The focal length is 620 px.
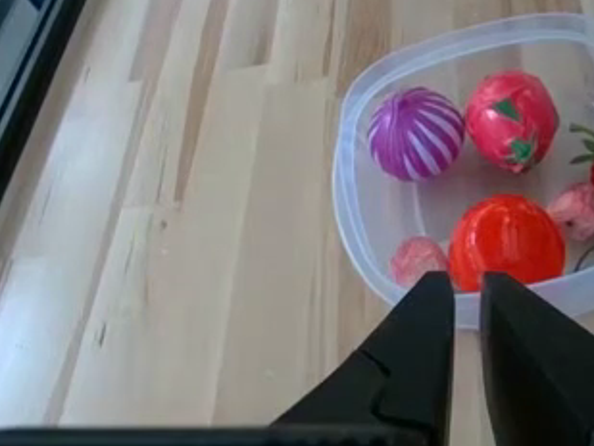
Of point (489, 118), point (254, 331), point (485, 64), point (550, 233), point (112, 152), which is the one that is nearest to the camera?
point (550, 233)

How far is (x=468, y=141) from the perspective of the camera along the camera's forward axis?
0.35m

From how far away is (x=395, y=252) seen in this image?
341 mm

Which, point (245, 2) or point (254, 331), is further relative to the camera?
point (245, 2)

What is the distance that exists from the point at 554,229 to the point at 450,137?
7.3cm

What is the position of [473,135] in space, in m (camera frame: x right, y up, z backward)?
(0.093, 0.046, -0.316)

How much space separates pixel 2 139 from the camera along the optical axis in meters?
0.49

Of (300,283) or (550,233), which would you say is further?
(300,283)

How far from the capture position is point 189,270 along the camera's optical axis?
38.5 cm

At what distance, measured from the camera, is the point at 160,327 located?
1.216 feet

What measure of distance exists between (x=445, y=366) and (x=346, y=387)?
1.4 centimetres

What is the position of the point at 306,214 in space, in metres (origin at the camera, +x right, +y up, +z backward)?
(0.007, 0.005, -0.377)

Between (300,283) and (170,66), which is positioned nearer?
(300,283)

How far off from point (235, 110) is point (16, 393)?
0.21 m

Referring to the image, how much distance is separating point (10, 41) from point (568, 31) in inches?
90.77

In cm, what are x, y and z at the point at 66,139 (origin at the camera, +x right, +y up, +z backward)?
(-16.3, 6.1, -48.7)

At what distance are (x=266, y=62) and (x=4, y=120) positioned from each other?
19.3 centimetres

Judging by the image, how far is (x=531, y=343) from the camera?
0.07 m

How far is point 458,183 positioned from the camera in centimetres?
34.9

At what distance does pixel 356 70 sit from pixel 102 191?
0.19 metres

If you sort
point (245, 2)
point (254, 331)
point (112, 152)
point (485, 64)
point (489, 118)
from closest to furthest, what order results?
point (489, 118) < point (254, 331) < point (485, 64) < point (112, 152) < point (245, 2)

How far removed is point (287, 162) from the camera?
0.40 m

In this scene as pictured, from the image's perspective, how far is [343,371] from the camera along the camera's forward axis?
0.07m
